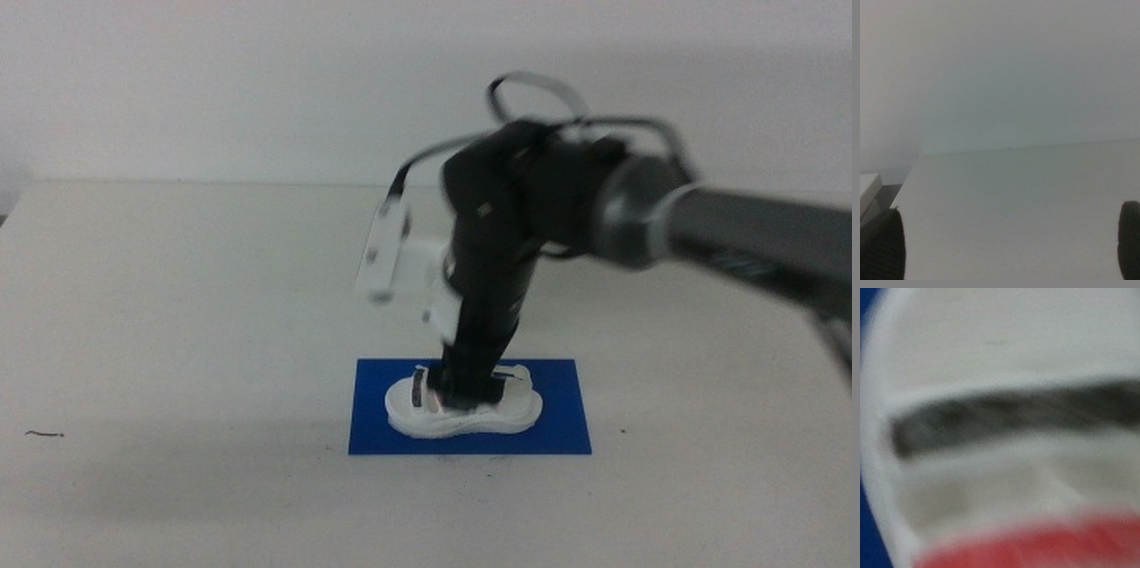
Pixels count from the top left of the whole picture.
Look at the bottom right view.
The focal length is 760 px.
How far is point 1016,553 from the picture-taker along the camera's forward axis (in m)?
0.128

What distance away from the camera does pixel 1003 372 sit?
13.8cm

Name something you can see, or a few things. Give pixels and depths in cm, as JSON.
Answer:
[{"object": "shoe", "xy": [1028, 470], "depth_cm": 13.6}]

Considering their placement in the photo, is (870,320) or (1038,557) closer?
(1038,557)

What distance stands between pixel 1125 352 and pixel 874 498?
0.069 meters

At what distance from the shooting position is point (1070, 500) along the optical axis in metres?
0.131

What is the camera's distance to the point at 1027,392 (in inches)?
5.21

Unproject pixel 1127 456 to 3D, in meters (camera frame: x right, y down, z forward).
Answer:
(0.024, 0.005, 0.138)

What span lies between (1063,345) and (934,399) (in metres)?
0.026

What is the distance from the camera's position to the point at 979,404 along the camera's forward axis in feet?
0.436

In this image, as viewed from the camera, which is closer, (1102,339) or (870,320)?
(1102,339)

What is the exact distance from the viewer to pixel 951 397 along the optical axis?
0.435ft

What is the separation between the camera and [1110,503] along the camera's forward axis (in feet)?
0.448

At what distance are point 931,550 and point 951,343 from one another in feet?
0.121

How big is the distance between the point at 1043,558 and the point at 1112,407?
30 mm

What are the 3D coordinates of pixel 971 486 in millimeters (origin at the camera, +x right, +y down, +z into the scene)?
(-5, 11, 137)

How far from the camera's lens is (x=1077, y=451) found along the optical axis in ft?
0.444
